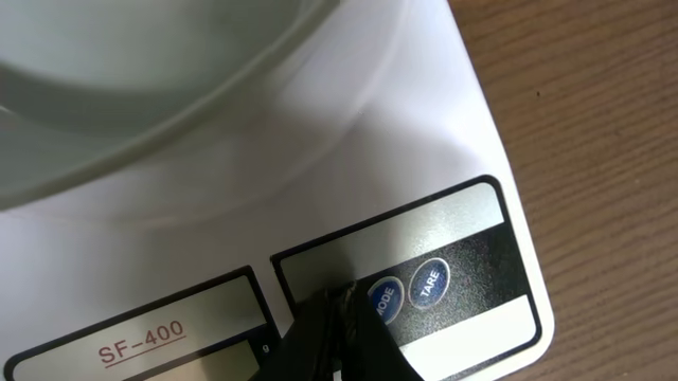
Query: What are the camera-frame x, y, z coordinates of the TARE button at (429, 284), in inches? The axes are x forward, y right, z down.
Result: [3.9, 1.0, 1.1]
